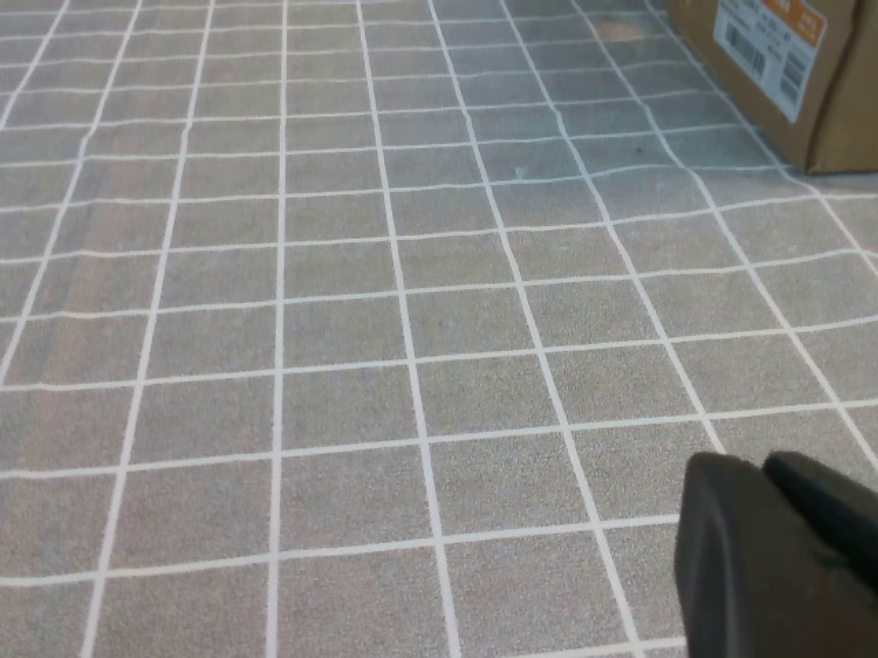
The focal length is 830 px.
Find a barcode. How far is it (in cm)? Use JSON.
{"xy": [793, 69], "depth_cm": 39.5}
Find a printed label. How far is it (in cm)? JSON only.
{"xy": [773, 37], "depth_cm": 41.1}
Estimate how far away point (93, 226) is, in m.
0.371
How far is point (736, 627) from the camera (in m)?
0.067
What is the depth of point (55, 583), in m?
0.240
